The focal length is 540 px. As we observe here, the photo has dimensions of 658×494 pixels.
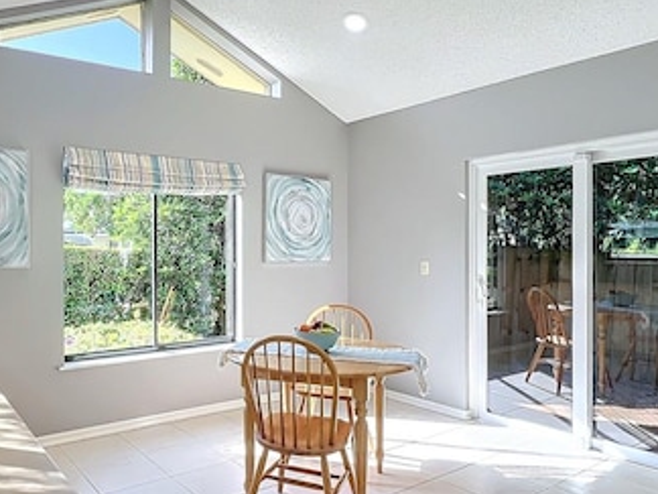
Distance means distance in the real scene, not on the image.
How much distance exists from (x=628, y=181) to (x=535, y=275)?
2.74ft

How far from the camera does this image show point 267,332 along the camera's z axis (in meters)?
4.57

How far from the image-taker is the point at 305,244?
4.81 metres

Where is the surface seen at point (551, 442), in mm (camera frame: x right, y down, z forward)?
(1452, 1340, 4081)

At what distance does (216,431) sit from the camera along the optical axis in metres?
3.78

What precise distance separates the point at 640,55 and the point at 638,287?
1.40 m

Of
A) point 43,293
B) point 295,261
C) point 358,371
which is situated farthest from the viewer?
point 295,261

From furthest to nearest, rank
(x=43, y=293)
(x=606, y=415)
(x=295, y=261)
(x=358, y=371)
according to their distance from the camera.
(x=295, y=261), (x=606, y=415), (x=43, y=293), (x=358, y=371)

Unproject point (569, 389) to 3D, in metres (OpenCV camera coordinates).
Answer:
(1.57, 0.98, 4.10)

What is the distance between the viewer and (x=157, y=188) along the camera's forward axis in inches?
149

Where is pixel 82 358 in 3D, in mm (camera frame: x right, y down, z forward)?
(-1743, 785, 3529)

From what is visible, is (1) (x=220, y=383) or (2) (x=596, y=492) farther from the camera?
(1) (x=220, y=383)

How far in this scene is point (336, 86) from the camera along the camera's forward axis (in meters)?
4.70

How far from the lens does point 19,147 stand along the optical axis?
3.18 metres

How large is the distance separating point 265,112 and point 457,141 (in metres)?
1.54

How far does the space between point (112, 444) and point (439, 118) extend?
3.47 metres

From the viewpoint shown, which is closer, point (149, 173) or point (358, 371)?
point (358, 371)

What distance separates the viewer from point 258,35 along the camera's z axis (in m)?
4.23

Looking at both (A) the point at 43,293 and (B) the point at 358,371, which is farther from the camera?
(A) the point at 43,293

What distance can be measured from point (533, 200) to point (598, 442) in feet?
5.44

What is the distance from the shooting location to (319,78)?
463 centimetres

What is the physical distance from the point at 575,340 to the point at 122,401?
3129 millimetres

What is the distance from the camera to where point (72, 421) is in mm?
3419
